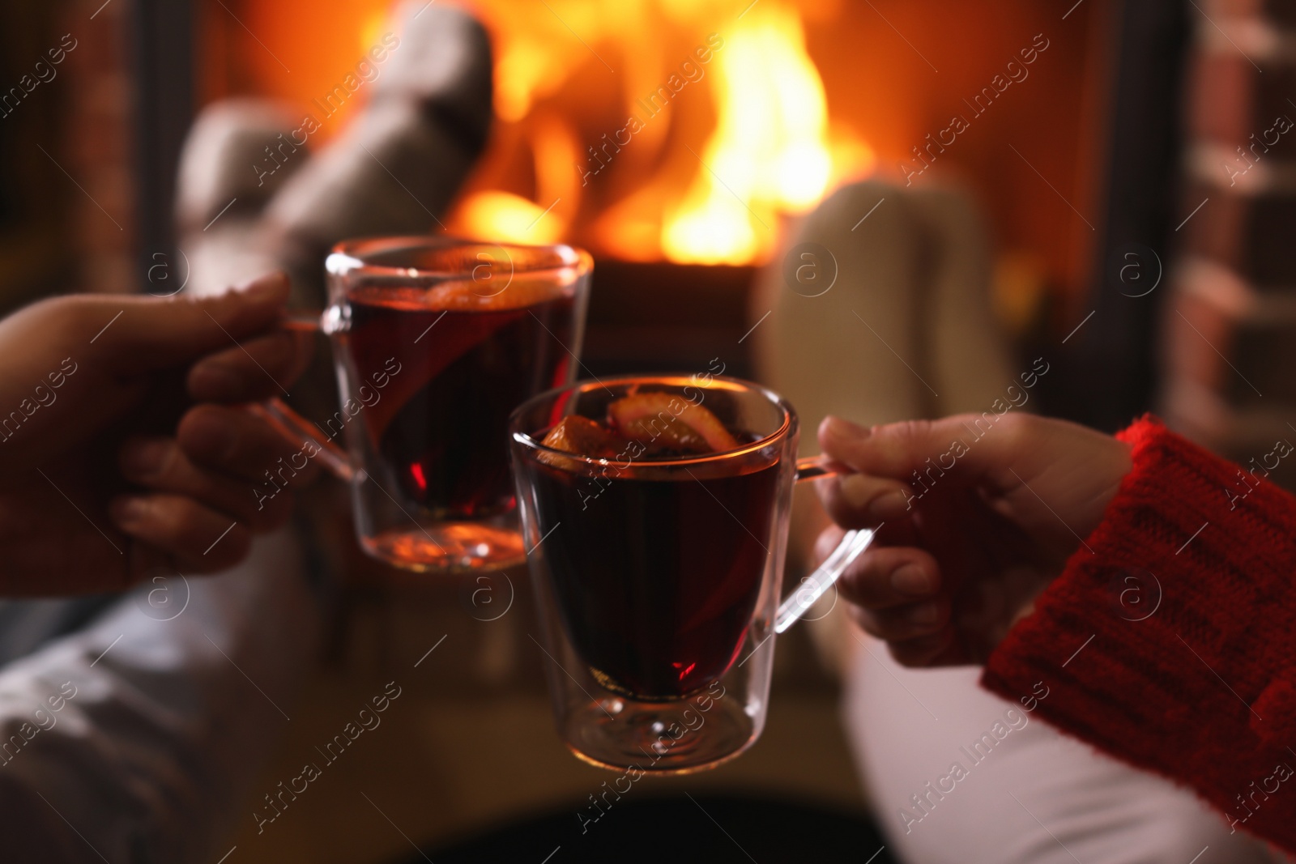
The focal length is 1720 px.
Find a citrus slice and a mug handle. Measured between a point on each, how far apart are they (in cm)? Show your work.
Citrus slice: pixel (671, 423), depth ≈ 49.5 cm
Mug handle: pixel (829, 563), depth ≈ 53.4 cm
Difference across the image ≈ 6.6 cm
Depth difference = 53.4 - 49.5 = 3.9 cm
Total distance = sqrt(difference across the image^2 + depth difference^2) = sqrt(6.6^2 + 3.9^2) = 7.7 cm
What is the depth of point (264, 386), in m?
0.616
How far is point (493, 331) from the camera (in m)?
0.549
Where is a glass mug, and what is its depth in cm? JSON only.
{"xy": [665, 574], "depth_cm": 48.9}
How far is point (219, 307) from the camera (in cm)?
60.1
